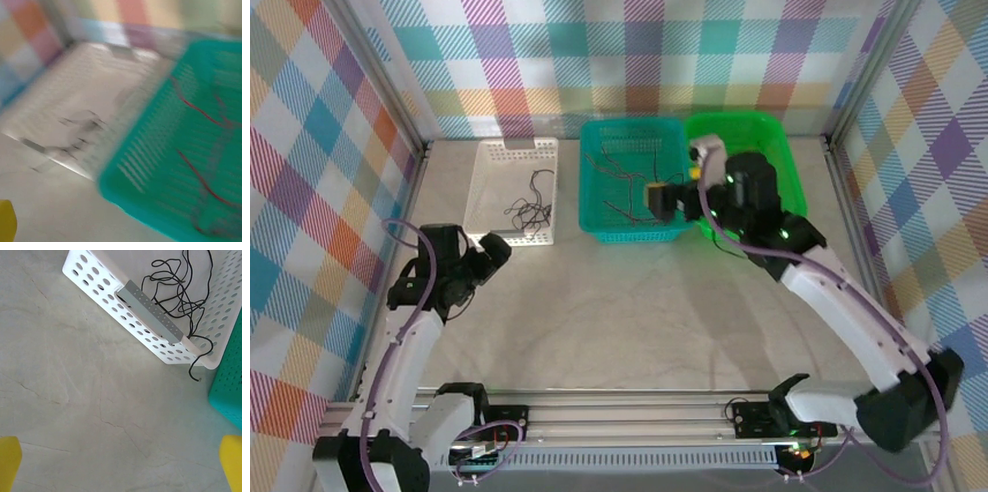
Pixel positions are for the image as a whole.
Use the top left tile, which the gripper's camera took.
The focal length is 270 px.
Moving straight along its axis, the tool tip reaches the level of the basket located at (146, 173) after 0.282 metres.
